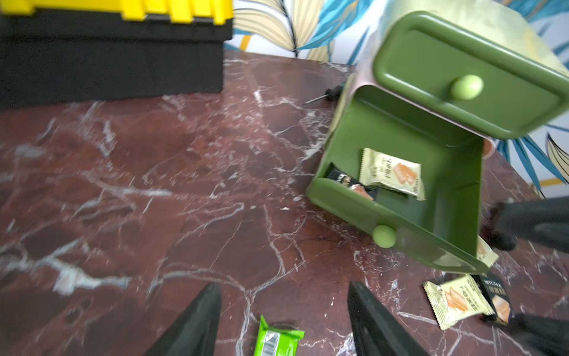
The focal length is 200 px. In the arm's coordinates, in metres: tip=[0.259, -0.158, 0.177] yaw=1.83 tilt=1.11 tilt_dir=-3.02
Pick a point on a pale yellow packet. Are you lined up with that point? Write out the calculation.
Pale yellow packet: pixel (457, 300)
Where the gripper would land if it went straight down: (245, 312)
Error right in the picture ≈ 0.288 m
Error up in the picture ≈ 0.016 m
Picture right, in the arm's axes = (cos(yaw), sin(yaw)) = (cos(1.83), sin(1.83)) = (-0.256, 0.967)
Picture up, in the arm's axes = (-sin(yaw), cos(yaw)) = (-0.967, -0.256)
Move = error right × picture right + error up × picture up = 0.288 × (-0.256, 0.967) + 0.016 × (-0.967, -0.256) = (-0.089, 0.274) m
Target = tip + move = (0.259, -0.158) + (-0.089, 0.274) = (0.170, 0.116) m
Distance to move = √((-0.089)² + 0.274²) = 0.288 m
Lined up (within 0.02 m)? 0.288 ≥ 0.02, so no
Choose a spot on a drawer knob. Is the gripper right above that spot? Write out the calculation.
Drawer knob: pixel (467, 87)
Where the gripper would land if it went straight down: (245, 312)
Error right in the picture ≈ 0.187 m
Error up in the picture ≈ 0.179 m
Picture right, in the arm's axes = (cos(yaw), sin(yaw)) = (cos(1.83), sin(1.83)) = (-0.256, 0.967)
Picture up, in the arm's axes = (-sin(yaw), cos(yaw)) = (-0.967, -0.256)
Move = error right × picture right + error up × picture up = 0.187 × (-0.256, 0.967) + 0.179 × (-0.967, -0.256) = (-0.221, 0.135) m
Target = tip + move = (0.259, -0.158) + (-0.221, 0.135) = (0.038, -0.023) m
Distance to move = √((-0.221)² + 0.135²) = 0.259 m
Lined up (within 0.02 m)? 0.259 ≥ 0.02, so no
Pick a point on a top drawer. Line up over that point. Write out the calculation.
Top drawer: pixel (512, 95)
Where the gripper would land if it went straight down: (245, 312)
Error right in the picture ≈ 0.238 m
Error up in the picture ≈ 0.174 m
Picture right, in the arm's axes = (cos(yaw), sin(yaw)) = (cos(1.83), sin(1.83)) = (-0.256, 0.967)
Picture up, in the arm's axes = (-sin(yaw), cos(yaw)) = (-0.967, -0.256)
Move = error right × picture right + error up × picture up = 0.238 × (-0.256, 0.967) + 0.174 × (-0.967, -0.256) = (-0.229, 0.186) m
Target = tip + move = (0.259, -0.158) + (-0.229, 0.186) = (0.030, 0.028) m
Distance to move = √((-0.229)² + 0.186²) = 0.295 m
Lined up already (within 0.02 m)? 0.295 ≥ 0.02, so no
